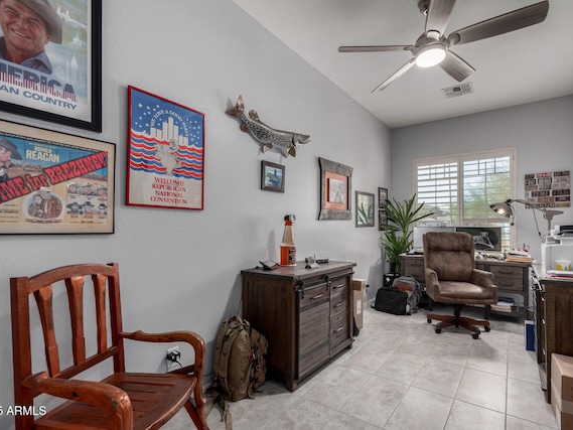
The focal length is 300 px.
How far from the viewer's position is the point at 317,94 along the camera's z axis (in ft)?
11.4

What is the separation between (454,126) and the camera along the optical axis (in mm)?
4839

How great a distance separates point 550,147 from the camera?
13.4ft

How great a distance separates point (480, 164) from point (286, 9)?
3.84 meters

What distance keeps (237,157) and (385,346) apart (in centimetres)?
228

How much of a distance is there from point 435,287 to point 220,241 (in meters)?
2.44

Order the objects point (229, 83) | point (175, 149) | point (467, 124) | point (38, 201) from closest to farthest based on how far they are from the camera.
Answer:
point (38, 201)
point (175, 149)
point (229, 83)
point (467, 124)

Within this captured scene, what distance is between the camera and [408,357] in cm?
267

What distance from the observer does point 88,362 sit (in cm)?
138

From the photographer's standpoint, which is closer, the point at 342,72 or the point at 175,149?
the point at 175,149

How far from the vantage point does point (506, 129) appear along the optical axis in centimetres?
440

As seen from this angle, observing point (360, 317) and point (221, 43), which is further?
point (360, 317)

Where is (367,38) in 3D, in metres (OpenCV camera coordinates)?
(0.77, -1.67, 2.82)

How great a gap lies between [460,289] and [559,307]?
1.33 m

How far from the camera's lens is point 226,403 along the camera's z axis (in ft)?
6.44

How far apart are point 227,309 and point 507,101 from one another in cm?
468

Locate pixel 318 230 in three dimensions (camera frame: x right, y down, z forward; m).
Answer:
(0.38, 0.17, 3.44)

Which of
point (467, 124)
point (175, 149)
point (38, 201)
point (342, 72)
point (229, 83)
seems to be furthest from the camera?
point (467, 124)

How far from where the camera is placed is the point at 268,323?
2.31 metres

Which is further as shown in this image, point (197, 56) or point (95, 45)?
point (197, 56)

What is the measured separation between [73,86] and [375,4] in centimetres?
221

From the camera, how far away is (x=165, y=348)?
6.56 ft

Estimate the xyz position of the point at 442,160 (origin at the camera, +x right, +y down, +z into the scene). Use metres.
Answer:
(2.63, -0.91, 4.95)
